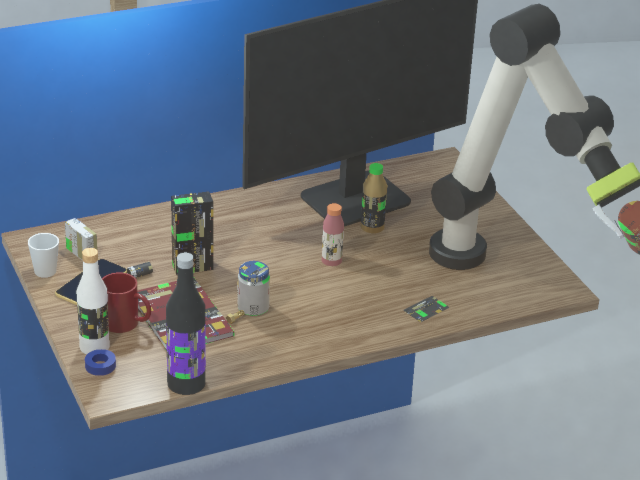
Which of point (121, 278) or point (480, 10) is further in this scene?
point (480, 10)

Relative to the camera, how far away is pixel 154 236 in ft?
12.061

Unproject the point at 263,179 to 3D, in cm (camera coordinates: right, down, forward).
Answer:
(-12.5, -13.4, 363.9)

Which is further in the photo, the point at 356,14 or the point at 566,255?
the point at 566,255

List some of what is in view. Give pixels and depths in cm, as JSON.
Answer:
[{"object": "monitor", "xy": [353, 92], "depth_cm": 365.8}, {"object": "bottle", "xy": [92, 305], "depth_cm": 324.2}]

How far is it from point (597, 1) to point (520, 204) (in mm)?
1314

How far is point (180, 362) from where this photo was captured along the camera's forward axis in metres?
3.173

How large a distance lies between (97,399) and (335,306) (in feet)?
1.875

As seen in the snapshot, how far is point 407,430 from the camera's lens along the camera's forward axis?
15.003ft

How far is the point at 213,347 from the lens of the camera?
334.7 centimetres

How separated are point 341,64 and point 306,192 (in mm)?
371

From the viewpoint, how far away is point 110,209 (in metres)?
3.903

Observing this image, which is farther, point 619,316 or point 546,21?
point 619,316

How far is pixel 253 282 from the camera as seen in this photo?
339.1 centimetres

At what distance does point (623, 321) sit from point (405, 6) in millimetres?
1777

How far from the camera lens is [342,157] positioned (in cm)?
373.9

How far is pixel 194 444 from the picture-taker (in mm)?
4416

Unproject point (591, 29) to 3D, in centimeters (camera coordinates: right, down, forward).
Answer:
(108.7, -84.3, 657.8)
